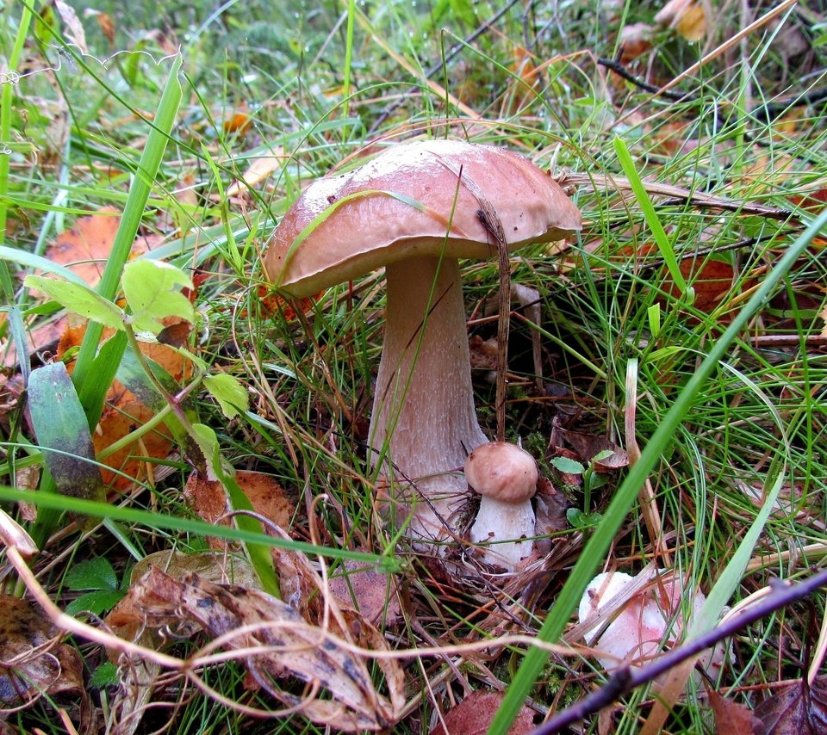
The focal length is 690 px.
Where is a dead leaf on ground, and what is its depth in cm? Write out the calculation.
Pixel: (282, 647)
Edges: (145, 575), (398, 712)
Span in the image = √((398 - 145)² + (712 - 575)²) = 288 px
True span ≈ 7.1 cm
Distance = focal length · true span / span in the image = 690 · 7.1 / 288 = 17.0 cm
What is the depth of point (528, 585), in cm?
23.6
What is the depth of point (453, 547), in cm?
25.6
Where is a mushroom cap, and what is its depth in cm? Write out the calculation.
Pixel: (414, 213)
Edges: (270, 243), (556, 184)
Span in the image = √((556 - 270)² + (243 - 184)²) = 292 px
True span ≈ 9.6 cm
Distance = focal length · true span / span in the image = 690 · 9.6 / 292 = 22.7 cm
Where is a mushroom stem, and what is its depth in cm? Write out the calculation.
Pixel: (424, 393)
Edges: (424, 256), (429, 538)
Span in the image = √((429 - 424)² + (538 - 256)²) = 282 px
True span ≈ 11.4 cm
Distance = focal length · true span / span in the image = 690 · 11.4 / 282 = 27.9 cm
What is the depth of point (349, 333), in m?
0.325
